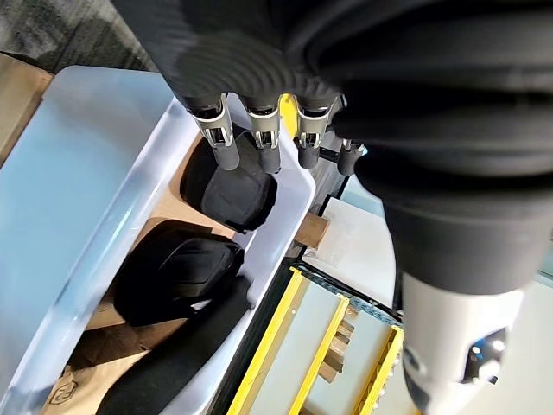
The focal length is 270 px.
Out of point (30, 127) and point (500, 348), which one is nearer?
point (500, 348)

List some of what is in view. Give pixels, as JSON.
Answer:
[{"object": "plastic box", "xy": [104, 199]}]

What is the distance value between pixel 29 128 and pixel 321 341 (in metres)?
1.253

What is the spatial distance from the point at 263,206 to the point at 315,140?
32.7cm

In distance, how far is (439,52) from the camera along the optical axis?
0.042 m

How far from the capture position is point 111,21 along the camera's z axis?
1.514ft

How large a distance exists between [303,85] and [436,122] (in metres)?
0.054

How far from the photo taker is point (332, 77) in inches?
2.35

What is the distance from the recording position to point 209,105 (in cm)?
11.4

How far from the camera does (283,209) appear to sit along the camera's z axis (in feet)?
1.762

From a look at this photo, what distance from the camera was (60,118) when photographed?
29.6 cm

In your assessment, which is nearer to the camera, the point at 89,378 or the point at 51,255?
the point at 51,255

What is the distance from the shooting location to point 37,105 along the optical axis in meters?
0.316

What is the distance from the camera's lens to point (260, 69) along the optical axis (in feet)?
0.257

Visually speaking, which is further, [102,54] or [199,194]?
[102,54]

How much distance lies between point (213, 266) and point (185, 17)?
39.5 cm

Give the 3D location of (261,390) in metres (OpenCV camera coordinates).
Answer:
(-0.104, 0.836, 1.362)

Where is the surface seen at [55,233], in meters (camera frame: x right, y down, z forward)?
(-0.215, 0.009, 0.258)
